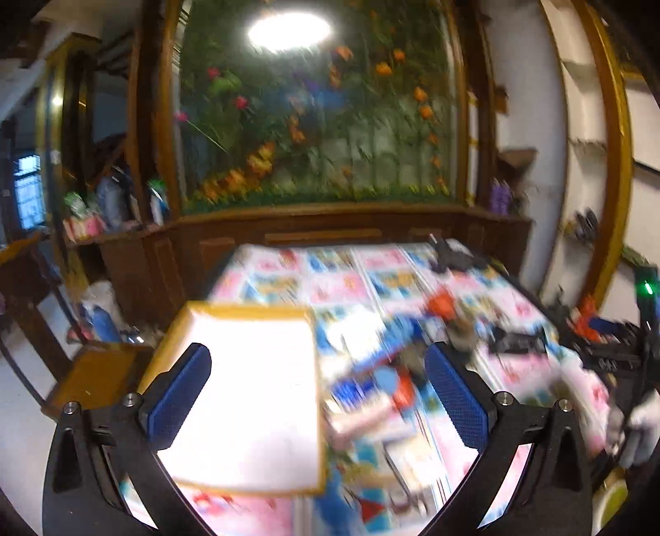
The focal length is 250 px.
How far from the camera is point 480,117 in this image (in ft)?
3.992

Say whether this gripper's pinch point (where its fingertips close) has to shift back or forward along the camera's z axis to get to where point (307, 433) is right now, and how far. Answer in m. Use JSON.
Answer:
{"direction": "forward", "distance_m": 0.129}

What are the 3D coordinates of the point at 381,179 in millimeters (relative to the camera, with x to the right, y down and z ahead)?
(383, -542, 1425)

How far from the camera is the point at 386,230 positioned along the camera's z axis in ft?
4.768

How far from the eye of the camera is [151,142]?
124.6 centimetres

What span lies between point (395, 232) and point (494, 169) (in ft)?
2.767

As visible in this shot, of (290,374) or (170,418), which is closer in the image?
(170,418)

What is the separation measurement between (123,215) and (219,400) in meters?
1.569

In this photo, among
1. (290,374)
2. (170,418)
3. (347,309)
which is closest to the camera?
(170,418)

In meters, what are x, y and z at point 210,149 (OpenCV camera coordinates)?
(-0.621, -0.702, 1.271)

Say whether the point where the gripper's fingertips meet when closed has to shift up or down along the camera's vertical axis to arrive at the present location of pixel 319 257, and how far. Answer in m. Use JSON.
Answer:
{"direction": "up", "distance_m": 0.073}

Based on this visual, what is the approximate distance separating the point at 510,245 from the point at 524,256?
0.203 m

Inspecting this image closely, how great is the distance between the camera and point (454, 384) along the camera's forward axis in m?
0.077

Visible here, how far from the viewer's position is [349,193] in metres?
1.426

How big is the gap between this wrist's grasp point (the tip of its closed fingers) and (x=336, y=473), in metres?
0.210

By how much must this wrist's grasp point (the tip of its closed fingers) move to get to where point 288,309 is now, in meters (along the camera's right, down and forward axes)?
(-0.050, 0.033, 0.309)

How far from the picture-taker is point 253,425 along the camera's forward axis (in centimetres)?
26.9

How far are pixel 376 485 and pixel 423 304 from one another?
1.267ft

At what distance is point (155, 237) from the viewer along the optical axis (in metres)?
1.299

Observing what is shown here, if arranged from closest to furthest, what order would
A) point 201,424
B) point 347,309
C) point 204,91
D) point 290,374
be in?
point 201,424, point 290,374, point 347,309, point 204,91

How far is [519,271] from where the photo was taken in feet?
4.772

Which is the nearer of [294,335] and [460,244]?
[294,335]

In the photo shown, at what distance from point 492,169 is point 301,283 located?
153.9 centimetres

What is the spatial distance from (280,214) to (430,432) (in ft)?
4.192

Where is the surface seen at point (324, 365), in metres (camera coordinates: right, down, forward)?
(0.009, 0.124, 0.315)

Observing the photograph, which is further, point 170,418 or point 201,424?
point 201,424

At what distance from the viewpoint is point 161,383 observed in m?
0.071
